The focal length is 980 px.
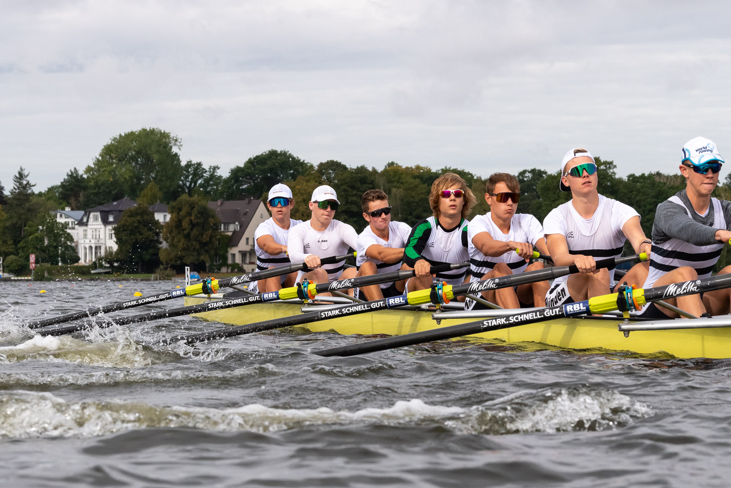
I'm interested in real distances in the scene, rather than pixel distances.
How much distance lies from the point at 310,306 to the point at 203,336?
3.18 m

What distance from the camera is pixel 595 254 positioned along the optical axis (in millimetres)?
8779

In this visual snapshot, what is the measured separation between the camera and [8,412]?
5339mm

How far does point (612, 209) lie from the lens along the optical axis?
28.8ft

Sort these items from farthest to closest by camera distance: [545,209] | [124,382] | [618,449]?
[545,209] > [124,382] > [618,449]

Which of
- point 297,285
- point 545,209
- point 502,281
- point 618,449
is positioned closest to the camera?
point 618,449

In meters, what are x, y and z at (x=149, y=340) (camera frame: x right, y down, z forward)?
(-2.33, 1.04, 10.75)

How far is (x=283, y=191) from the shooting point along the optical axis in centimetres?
1385

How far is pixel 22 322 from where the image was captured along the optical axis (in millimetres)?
14071

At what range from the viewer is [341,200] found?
2694 inches

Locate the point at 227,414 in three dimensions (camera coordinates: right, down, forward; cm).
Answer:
(-73, 91, 526)

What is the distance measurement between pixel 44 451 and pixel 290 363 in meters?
3.57

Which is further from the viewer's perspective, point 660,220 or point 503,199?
point 503,199

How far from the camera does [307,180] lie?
7695 cm

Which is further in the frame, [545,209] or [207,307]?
[545,209]

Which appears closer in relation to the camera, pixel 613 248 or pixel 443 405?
pixel 443 405

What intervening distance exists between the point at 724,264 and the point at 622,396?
4362 cm

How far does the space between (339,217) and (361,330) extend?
56580 mm

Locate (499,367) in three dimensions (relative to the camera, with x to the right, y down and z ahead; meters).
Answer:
(1.04, 0.96, 7.55)

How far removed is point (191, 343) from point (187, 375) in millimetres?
2222

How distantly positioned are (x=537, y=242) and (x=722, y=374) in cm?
355

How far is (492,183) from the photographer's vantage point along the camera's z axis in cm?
968

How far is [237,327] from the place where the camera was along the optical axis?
32.3 feet
